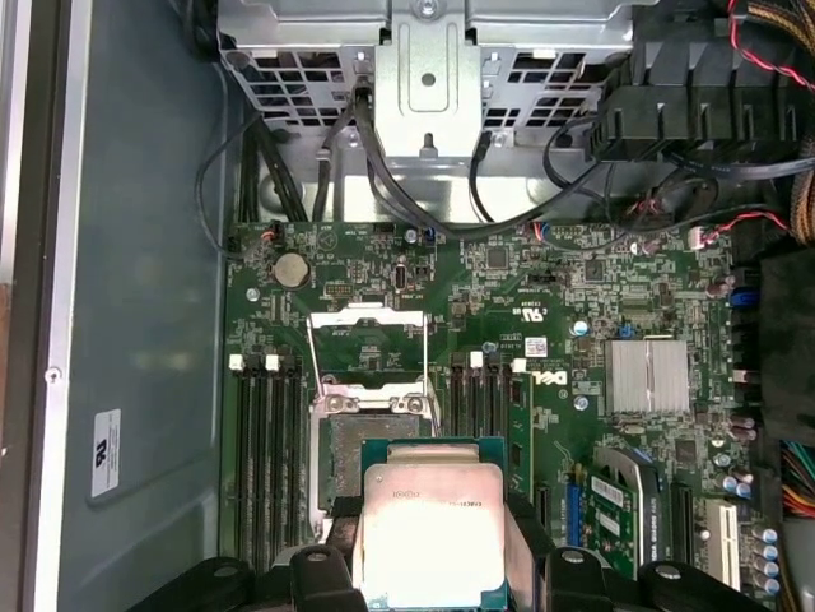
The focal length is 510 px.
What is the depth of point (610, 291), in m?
0.30
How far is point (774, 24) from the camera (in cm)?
22.7
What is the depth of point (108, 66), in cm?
17.7
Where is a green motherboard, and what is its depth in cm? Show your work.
Pixel: (530, 319)
Edges: (225, 393), (733, 401)
Size in the image = sqrt((733 - 225)^2 + (401 - 393)^2) = 508 px
Actual size: about 29.9 cm
Depth = focal length * actual size / size in the image = 510 * 29.9 / 508 = 30.0 cm
